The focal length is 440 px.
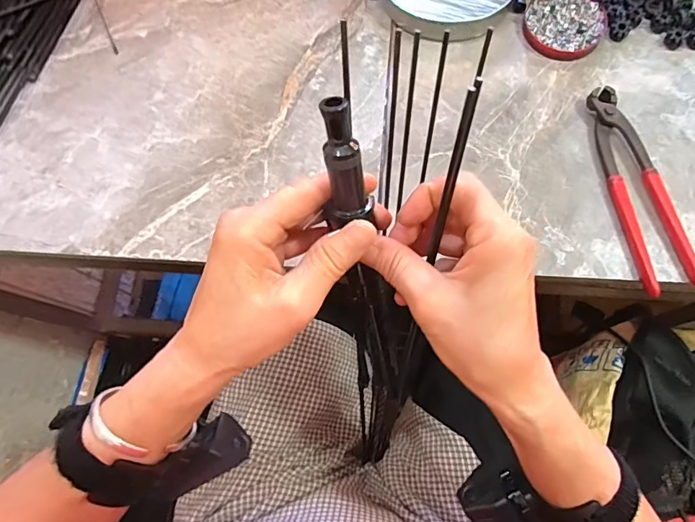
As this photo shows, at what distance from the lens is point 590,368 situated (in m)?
0.553

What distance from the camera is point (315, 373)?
52.1 cm

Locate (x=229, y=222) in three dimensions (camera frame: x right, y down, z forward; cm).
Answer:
(-5.7, -1.8, 23.1)

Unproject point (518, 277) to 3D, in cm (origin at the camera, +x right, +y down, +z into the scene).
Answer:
(8.6, 0.9, 21.3)

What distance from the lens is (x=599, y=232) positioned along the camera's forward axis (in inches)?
14.81

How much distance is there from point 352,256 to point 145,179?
280mm

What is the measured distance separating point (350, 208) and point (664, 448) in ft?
1.571

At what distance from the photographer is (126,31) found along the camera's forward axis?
49.6 centimetres

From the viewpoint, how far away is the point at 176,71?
1.563 ft

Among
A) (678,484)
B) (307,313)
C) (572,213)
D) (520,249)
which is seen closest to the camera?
(520,249)

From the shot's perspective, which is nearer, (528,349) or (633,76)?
(528,349)

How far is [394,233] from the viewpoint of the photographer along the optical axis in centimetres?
26.1

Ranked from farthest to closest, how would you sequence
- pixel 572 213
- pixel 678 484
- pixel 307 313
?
pixel 678 484, pixel 572 213, pixel 307 313

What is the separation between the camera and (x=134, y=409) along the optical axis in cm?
25.0

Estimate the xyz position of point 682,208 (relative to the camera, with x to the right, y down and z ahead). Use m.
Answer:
(0.305, -0.047, 0.373)

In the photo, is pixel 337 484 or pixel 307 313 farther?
pixel 337 484

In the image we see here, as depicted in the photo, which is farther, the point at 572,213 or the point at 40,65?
the point at 40,65

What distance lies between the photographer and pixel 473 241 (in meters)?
0.219

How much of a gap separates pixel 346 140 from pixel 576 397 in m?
0.503

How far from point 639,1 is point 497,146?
0.734 ft

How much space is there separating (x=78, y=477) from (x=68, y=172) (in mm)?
297

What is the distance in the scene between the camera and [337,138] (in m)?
0.217

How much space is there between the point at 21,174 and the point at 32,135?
0.138ft
